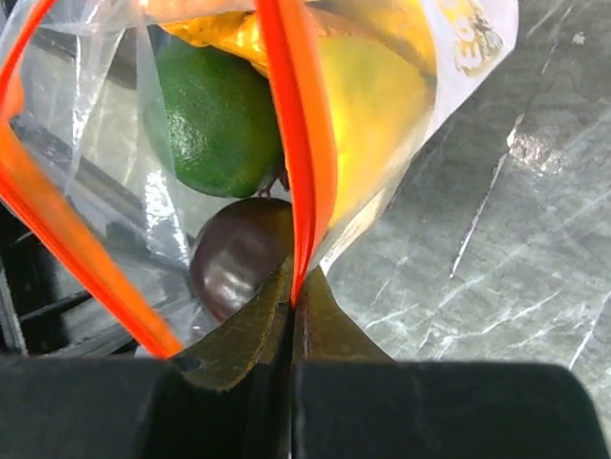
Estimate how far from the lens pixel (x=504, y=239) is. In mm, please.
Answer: 279 mm
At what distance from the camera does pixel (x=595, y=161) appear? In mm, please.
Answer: 237 mm
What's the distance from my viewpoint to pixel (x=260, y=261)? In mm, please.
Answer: 167 mm
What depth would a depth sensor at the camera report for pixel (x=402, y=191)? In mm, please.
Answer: 310 mm
